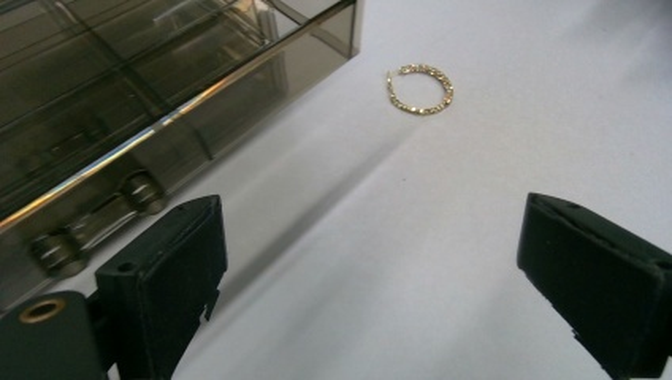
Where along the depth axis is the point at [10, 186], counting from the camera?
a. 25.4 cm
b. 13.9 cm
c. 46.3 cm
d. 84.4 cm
b.
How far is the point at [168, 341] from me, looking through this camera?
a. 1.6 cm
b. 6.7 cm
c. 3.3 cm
b.
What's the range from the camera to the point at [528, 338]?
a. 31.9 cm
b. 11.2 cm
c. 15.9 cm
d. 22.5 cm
c.
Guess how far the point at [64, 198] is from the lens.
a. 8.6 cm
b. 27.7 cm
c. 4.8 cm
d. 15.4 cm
a.
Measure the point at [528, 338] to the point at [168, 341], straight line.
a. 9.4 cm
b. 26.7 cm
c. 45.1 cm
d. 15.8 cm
d.
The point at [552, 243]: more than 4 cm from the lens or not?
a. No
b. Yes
b.
